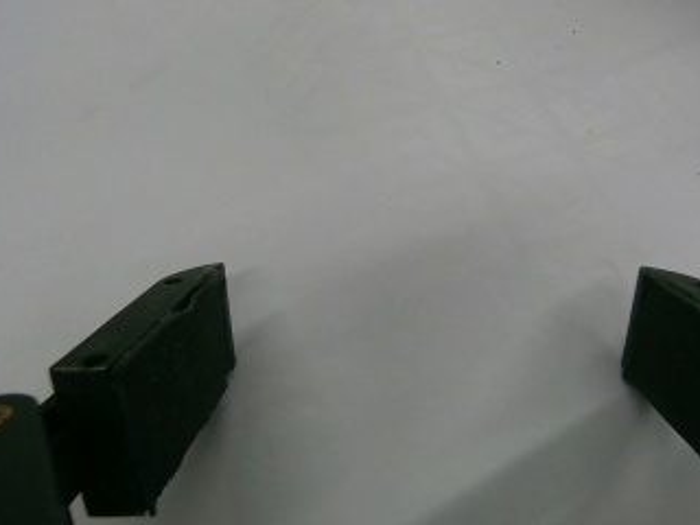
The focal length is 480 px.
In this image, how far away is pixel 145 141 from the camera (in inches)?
7.59

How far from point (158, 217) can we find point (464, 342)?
0.381ft

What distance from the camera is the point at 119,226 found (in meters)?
0.174

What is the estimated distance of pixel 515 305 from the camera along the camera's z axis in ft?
0.513

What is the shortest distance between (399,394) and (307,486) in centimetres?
3.6

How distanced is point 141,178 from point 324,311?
0.089 m

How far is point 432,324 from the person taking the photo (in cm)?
15.3

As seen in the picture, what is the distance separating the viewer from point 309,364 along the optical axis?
0.148 metres

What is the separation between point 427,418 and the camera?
0.139 meters

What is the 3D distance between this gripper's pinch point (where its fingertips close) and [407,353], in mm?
42

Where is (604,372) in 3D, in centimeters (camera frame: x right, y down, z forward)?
(7.8, 3.4, 14.0)

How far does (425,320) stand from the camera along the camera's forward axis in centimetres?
15.4

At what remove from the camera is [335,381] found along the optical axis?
0.477 feet

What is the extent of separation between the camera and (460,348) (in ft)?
0.491

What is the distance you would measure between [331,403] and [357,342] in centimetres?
2.1

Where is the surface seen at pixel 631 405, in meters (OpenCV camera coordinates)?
(0.081, 0.041, 0.131)

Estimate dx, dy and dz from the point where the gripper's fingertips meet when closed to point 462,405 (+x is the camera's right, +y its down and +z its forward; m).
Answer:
(0.016, 0.036, 0.029)

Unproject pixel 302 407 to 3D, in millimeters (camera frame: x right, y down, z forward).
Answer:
(-14, 43, 142)

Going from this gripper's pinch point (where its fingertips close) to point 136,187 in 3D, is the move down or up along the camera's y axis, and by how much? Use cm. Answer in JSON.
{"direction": "up", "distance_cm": 3.6}

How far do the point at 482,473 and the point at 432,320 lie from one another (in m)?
0.048

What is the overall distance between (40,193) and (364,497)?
15.6 cm
